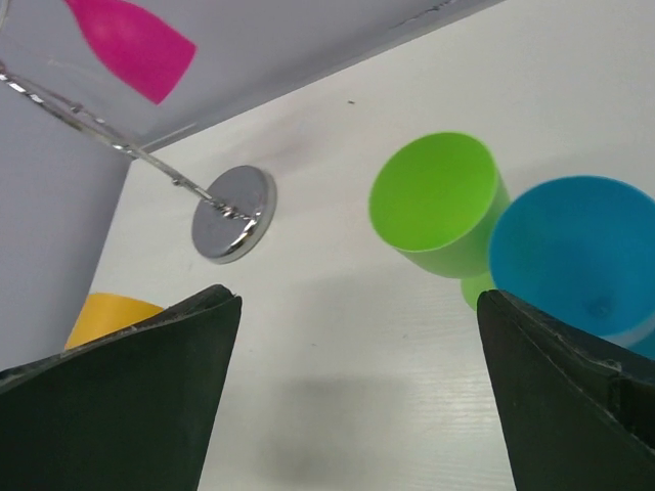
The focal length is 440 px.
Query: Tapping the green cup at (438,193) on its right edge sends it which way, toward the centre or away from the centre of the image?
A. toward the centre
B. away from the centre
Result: A.
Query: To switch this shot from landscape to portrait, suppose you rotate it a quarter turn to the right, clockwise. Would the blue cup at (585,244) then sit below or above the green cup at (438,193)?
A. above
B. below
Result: B.
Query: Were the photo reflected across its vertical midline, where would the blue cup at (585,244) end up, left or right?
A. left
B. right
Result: A.
